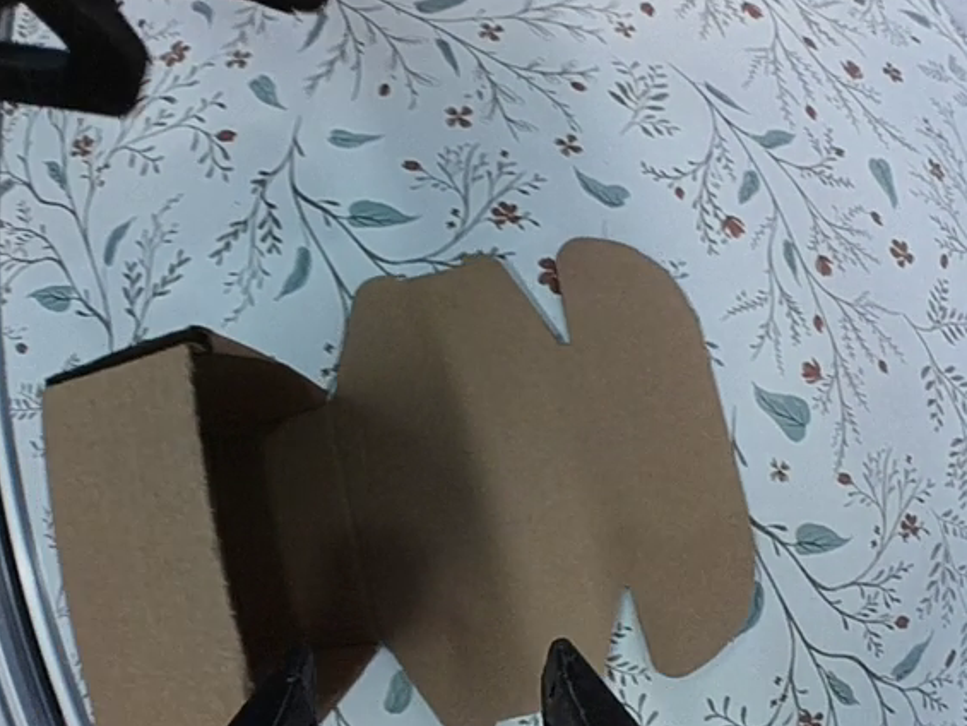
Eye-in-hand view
Depth-wise, along the approach, the cardboard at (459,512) lies in front of the fingers by 12.0cm.
The horizontal offset in the image from the tool tip to the cardboard is 1.4cm right.
